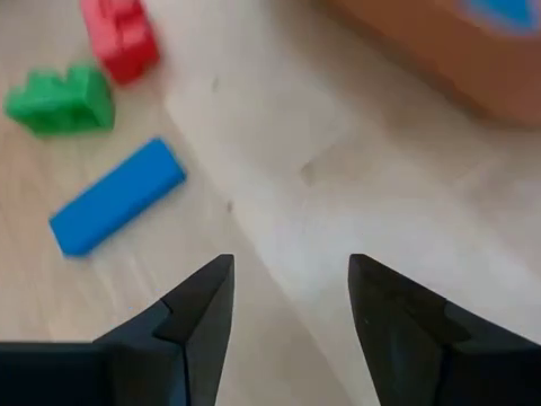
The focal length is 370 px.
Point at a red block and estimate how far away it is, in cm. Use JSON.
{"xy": [122, 37], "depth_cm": 23.7}
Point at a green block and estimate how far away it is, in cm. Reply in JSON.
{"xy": [64, 97], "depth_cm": 23.1}
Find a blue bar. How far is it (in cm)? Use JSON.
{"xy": [117, 195], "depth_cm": 22.5}
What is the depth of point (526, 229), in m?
0.182
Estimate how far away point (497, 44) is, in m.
0.141
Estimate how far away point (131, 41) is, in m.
0.236
